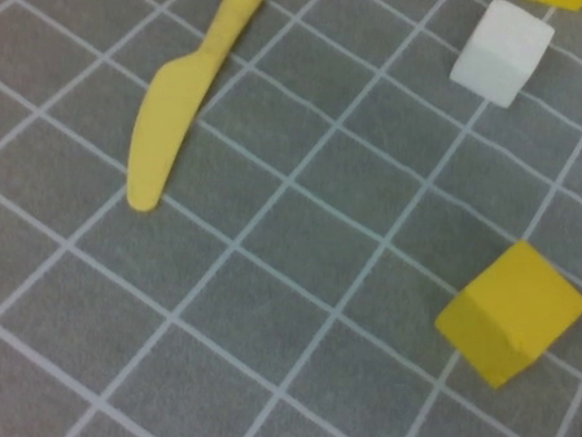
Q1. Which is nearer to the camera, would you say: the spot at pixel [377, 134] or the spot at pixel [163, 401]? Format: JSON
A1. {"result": "spot at pixel [163, 401]"}

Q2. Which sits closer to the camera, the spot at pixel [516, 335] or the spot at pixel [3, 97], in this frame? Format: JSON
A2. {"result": "spot at pixel [516, 335]"}

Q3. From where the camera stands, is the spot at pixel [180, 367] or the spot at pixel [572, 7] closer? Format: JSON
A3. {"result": "spot at pixel [180, 367]"}

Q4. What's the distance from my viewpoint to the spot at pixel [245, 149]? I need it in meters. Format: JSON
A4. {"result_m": 0.332}

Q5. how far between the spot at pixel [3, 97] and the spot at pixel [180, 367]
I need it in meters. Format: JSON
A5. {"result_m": 0.133}

